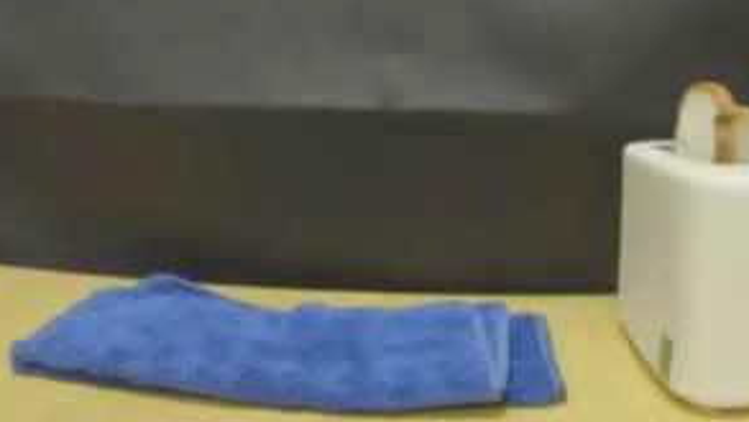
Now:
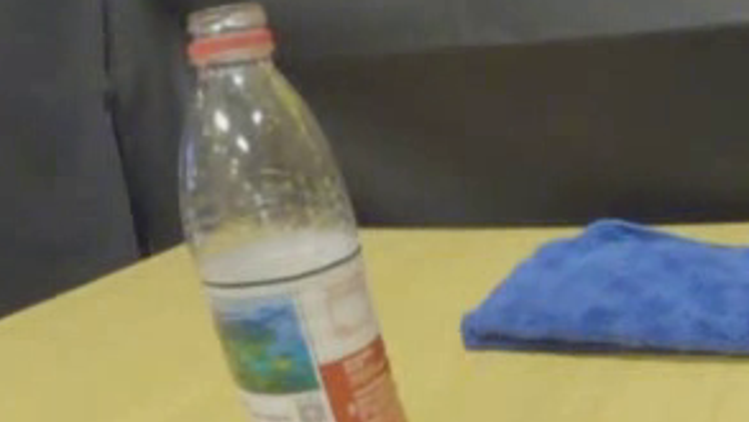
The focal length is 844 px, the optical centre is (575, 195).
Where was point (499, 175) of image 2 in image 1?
[78, 227]
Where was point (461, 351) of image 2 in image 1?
[7, 375]
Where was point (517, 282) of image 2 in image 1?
[65, 320]
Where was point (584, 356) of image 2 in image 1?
[104, 389]
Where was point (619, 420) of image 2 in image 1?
out of view
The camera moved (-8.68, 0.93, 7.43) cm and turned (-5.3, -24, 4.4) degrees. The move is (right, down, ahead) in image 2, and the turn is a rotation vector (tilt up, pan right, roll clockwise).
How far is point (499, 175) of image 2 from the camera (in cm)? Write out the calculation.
Match in image 1: (78, 227)
Lens distortion: too large to triangulate
Depth ≈ 88.1 cm
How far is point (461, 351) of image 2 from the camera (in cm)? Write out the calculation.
Match in image 1: (7, 375)
Lens distortion: too large to triangulate
Depth ≈ 52.1 cm
